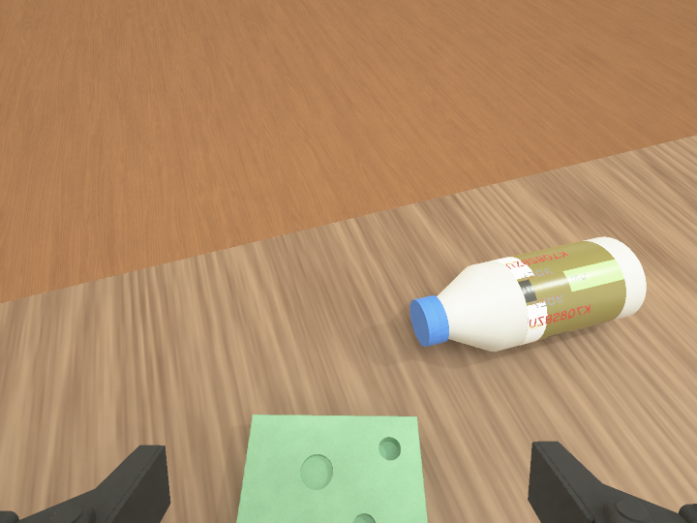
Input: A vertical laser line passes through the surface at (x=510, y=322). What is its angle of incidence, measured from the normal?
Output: Roughly 52 degrees
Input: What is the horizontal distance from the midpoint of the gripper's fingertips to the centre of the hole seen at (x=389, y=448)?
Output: Roughly 0.05 metres
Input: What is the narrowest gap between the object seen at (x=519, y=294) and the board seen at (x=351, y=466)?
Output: Roughly 0.04 metres
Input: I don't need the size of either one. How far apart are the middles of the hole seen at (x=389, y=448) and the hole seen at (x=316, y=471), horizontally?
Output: Roughly 0.04 metres
